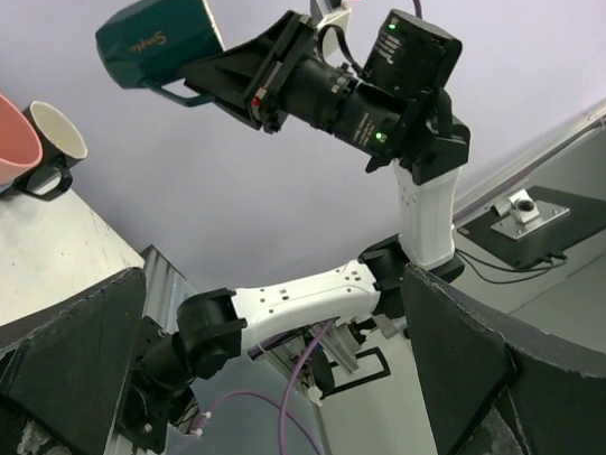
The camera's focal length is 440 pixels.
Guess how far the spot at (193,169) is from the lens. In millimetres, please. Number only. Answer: 763
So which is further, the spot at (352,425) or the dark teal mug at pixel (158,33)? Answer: spot at (352,425)
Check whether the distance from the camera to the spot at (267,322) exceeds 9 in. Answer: Yes.
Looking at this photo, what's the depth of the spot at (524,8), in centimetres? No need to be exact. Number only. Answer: 74
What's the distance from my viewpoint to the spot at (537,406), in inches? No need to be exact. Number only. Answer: 3
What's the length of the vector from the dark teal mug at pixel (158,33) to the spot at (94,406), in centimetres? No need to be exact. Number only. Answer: 36
